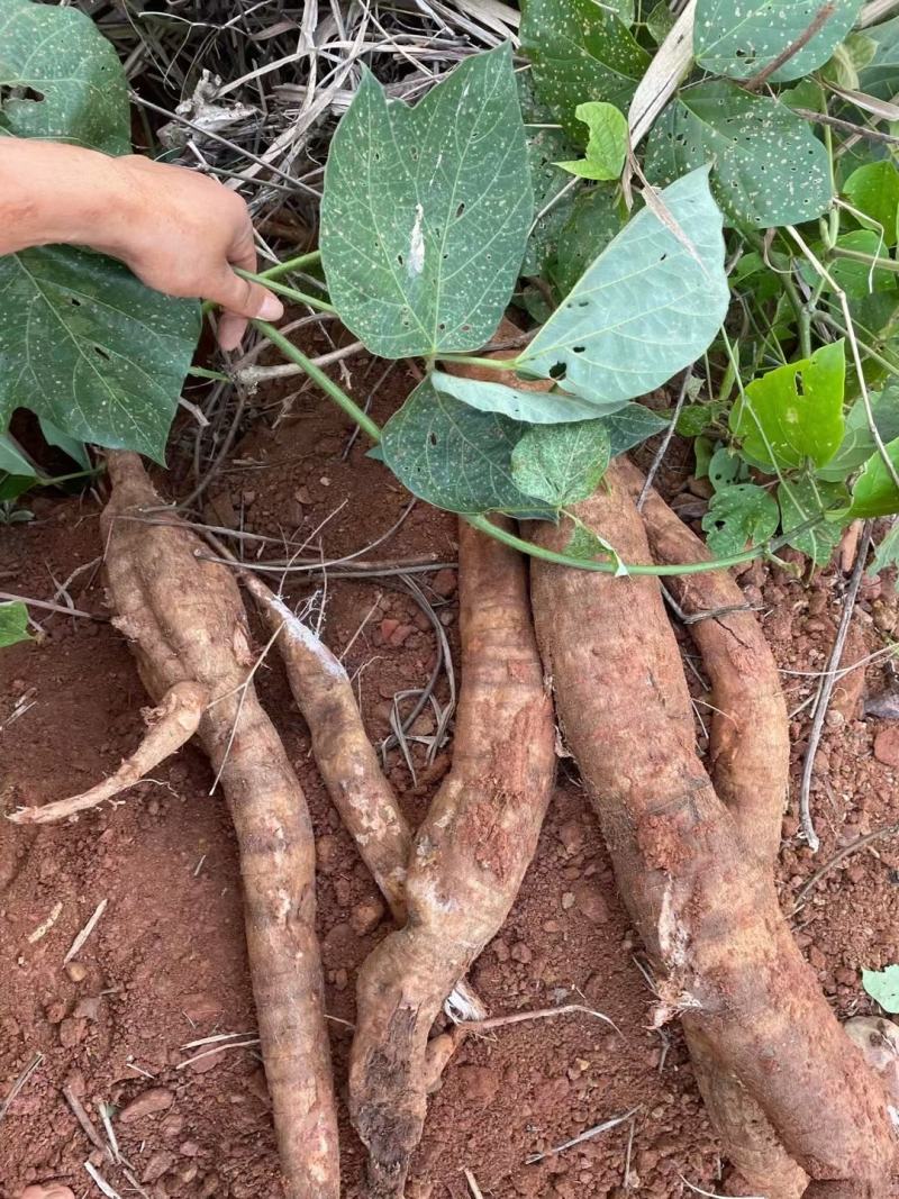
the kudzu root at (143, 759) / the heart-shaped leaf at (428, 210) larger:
the heart-shaped leaf
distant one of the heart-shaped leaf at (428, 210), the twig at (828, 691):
the twig
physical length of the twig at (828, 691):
8.6 inches
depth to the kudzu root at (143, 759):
30.1 inches
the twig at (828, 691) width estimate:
0.3 inches
